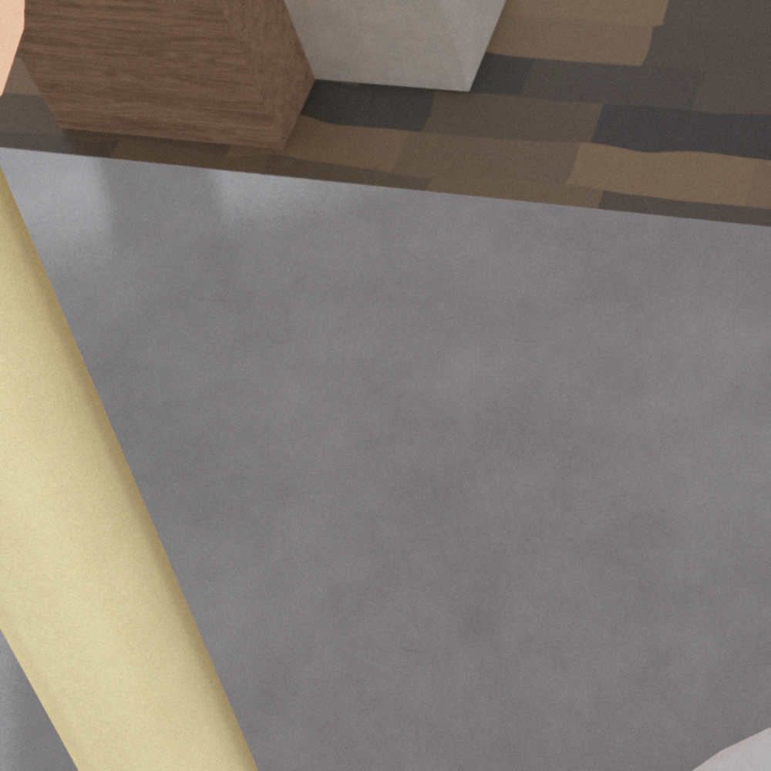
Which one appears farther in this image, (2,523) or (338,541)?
(338,541)

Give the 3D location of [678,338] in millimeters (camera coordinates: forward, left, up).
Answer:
(830, -124, 20)

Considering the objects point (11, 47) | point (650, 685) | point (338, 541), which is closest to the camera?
point (11, 47)

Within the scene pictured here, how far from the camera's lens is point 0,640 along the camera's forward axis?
0.828 meters

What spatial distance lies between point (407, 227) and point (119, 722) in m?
0.487

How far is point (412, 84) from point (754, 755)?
1.580 m

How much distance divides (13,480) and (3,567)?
28 millimetres

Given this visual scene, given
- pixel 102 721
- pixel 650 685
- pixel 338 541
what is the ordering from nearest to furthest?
pixel 102 721, pixel 650 685, pixel 338 541

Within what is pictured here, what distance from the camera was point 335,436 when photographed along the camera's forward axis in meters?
0.846

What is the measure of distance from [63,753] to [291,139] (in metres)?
1.484

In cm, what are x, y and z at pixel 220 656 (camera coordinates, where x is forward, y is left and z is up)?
(79.7, 6.7, -11.0)

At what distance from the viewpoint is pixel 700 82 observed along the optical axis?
6.907 feet

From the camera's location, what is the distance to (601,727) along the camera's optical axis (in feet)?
2.417

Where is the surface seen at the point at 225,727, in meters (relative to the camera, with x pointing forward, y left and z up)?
(0.475, 0.039, -0.083)

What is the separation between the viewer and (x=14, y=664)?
0.820 meters

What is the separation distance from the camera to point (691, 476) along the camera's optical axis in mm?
789

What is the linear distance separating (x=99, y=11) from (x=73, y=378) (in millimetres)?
1775

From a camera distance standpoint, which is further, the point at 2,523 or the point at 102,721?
the point at 102,721

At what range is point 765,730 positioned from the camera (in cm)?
69.8

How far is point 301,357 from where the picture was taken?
0.875 meters

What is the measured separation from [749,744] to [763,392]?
0.166 metres

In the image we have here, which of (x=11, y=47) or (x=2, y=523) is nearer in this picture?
(x=11, y=47)

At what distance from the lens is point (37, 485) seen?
387 mm
